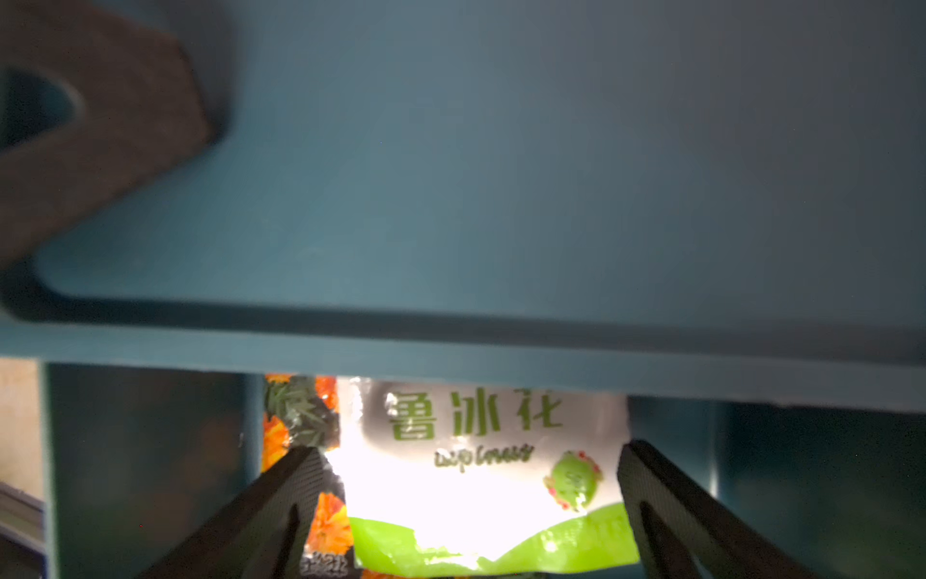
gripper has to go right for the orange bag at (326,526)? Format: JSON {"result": false}
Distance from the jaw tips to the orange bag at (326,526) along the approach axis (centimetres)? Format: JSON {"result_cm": 1.1}
